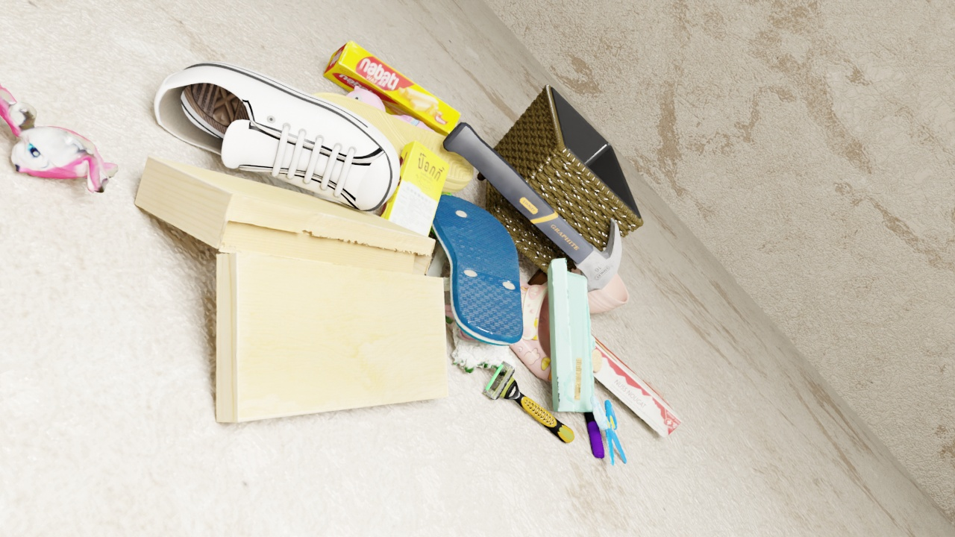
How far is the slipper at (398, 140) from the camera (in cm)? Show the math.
Edges: (333, 92), (462, 189)
Real size across the view ≈ 21.1 cm
Size in the image = √((462 − 333)² + (189 − 92)²) = 161 px
Focal length ≈ 680 px
Depth = focal length × real size ÷ size in the image = 680 × 21.1 ÷ 161 = 89.1 cm
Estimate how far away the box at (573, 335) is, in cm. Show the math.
Edges: (565, 258), (572, 412)
Real size across the view ≈ 19.6 cm
Size in the image = √((572 − 565)² + (412 − 258)²) = 154 px
Depth = focal length × real size ÷ size in the image = 680 × 19.6 ÷ 154 = 86.5 cm
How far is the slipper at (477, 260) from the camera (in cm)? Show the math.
Edges: (464, 199), (498, 345)
Real size across the view ≈ 18.5 cm
Size in the image = √((498 − 464)² + (345 − 199)²) = 150 px
Depth = focal length × real size ÷ size in the image = 680 × 18.5 ÷ 150 = 83.9 cm
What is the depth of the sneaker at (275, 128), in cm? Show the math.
Edges: (159, 86), (399, 181)
Real size across the view ≈ 24.9 cm
Size in the image = √((399 − 159)² + (181 − 86)²) = 258 px
Depth = focal length × real size ÷ size in the image = 680 × 24.9 ÷ 258 = 65.6 cm
